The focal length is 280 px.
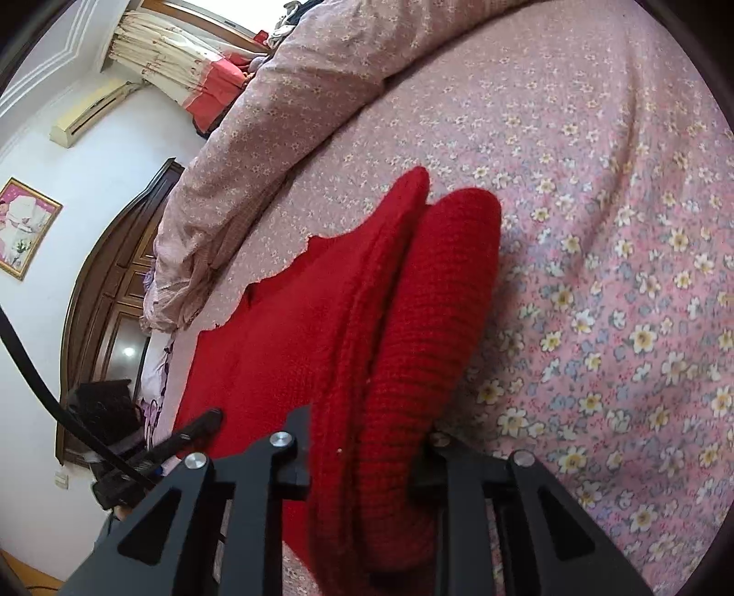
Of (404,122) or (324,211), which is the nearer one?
(404,122)

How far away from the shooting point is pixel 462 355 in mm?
85

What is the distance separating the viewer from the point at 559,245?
0.098m

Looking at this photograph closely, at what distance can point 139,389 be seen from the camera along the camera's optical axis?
1061 millimetres

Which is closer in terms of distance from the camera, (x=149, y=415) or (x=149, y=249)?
(x=149, y=415)

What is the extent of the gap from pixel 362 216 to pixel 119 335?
4.978 ft

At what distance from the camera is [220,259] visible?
0.539 meters

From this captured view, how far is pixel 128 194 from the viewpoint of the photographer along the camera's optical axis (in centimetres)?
131.4

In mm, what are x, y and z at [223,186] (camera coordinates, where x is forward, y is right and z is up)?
(399, -218, 213)

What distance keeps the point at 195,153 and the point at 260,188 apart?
2.115m

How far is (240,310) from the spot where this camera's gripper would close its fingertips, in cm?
28.3

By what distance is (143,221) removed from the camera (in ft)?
4.437

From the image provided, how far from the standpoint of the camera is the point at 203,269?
552 mm

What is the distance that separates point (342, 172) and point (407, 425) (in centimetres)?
28.9

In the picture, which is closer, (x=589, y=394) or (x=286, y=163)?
(x=589, y=394)

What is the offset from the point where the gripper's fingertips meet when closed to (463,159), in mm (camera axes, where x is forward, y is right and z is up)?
(33, 74, 143)

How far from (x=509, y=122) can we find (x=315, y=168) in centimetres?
28.9

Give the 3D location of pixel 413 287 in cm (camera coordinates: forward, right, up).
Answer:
(9.1, 1.9, 0.9)

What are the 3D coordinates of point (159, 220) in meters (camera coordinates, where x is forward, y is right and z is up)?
(1.410, -1.246, 0.598)

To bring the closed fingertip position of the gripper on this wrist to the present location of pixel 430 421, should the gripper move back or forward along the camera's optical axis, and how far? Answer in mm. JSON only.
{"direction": "back", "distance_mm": 48}

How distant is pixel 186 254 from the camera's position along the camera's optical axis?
1.611 feet

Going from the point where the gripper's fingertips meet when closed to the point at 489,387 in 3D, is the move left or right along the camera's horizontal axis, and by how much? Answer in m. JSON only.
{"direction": "right", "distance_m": 0.056}

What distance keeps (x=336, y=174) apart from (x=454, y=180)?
0.176 m

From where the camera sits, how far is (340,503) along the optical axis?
0.225 feet

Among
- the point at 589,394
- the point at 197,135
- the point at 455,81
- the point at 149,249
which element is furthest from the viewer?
the point at 197,135

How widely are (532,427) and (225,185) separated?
492mm

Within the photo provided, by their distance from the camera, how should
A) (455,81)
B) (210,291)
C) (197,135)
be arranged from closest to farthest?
(455,81), (210,291), (197,135)
